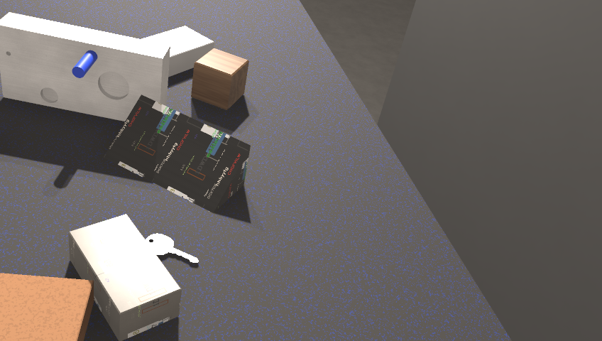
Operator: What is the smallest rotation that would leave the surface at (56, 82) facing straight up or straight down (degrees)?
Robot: About 90°
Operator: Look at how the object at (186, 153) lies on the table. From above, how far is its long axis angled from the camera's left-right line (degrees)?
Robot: About 27°
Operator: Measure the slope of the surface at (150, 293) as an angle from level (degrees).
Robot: About 0°
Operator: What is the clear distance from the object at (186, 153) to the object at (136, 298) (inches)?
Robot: About 3 inches
